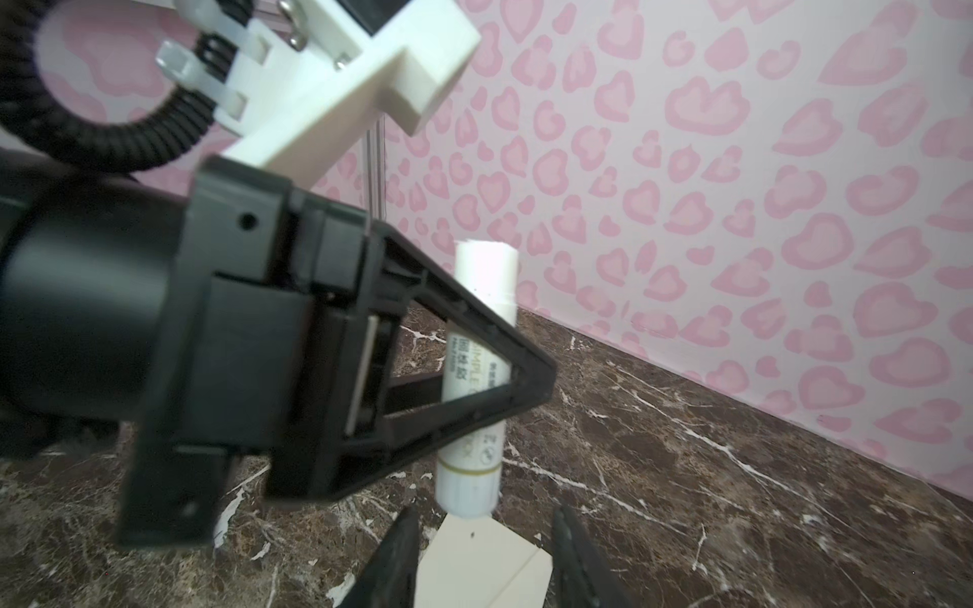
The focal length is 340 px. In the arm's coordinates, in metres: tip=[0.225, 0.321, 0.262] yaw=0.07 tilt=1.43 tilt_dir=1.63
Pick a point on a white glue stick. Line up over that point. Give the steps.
White glue stick: pixel (468, 476)
Going straight down, the gripper lands: below the picture
Gap right in the picture ≈ -0.003 m
Gap up in the picture ≈ 0.016 m
Picture right, in the arm's axes = (cos(yaw), sin(yaw)) = (cos(0.07), sin(0.07)) = (0.998, 0.070)
Picture up, in the arm's axes = (-sin(yaw), cos(yaw)) = (-0.070, 0.998)
Move = gap right · picture right + gap up · picture up = -0.003 · (0.998, 0.070) + 0.016 · (-0.070, 0.998) = (-0.004, 0.016) m
Target = tip + move = (0.225, 0.321) + (-0.004, 0.016) = (0.221, 0.337) m
Distance to move = √((-0.004)² + 0.016²) = 0.016 m
Lined up to begin with (within 0.02 m)? 0.016 < 0.02, so yes
